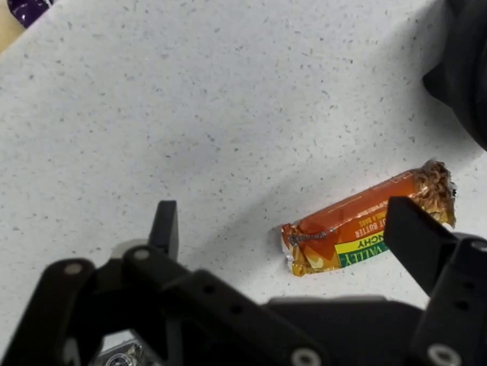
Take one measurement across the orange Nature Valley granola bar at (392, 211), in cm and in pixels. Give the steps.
Actual size ≈ 12.5 cm
Edges: (284, 252), (456, 188)
Size in the image = √((456 - 284)² + (252 - 188)²) = 184 px
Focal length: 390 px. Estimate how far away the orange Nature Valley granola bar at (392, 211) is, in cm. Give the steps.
Distance from the camera = focal length × actual size / size in the image = 390 × 12.5 / 184 = 26.5 cm
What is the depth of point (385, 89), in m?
0.25
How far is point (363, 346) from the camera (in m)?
0.08
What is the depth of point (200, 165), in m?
0.25
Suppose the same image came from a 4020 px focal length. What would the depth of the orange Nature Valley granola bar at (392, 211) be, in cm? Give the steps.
Distance from the camera = focal length × actual size / size in the image = 4020 × 12.5 / 184 = 273.1 cm
